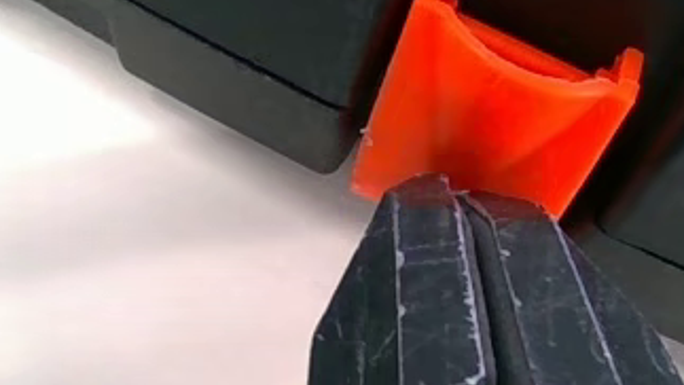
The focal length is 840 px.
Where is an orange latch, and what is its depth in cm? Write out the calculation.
Position in the image: (496, 106)
Opposite edges: (386, 69), (593, 167)
Size in the image = √((593 - 386)² + (167 - 69)²) = 229 px
True size ≈ 2.6 cm
Depth = focal length × true size / size in the image = 840 × 2.6 / 229 = 9.5 cm
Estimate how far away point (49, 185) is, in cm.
13.0
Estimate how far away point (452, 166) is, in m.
0.100
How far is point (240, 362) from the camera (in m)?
0.123
